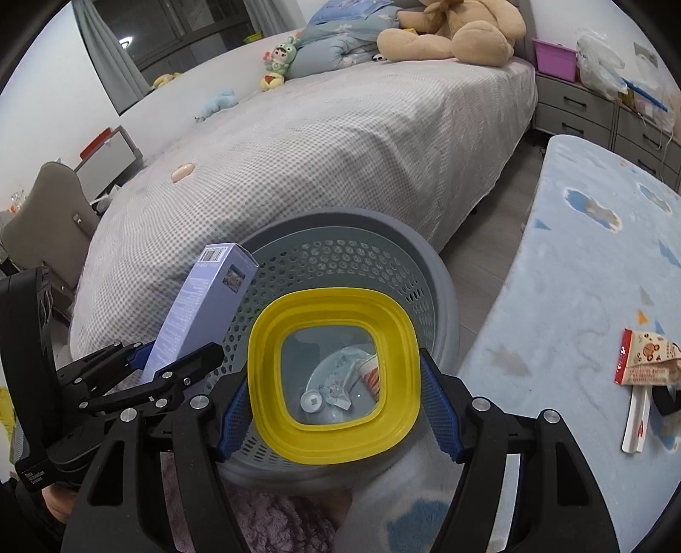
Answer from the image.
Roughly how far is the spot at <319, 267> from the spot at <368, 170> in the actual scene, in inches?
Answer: Around 6in
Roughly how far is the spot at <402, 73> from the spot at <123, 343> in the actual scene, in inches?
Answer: Around 29in
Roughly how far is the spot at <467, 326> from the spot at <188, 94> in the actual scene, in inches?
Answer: Around 71in
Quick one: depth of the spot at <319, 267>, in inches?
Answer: Around 13in
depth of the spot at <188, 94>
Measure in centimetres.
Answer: Around 105cm
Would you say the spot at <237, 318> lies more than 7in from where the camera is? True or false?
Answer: True
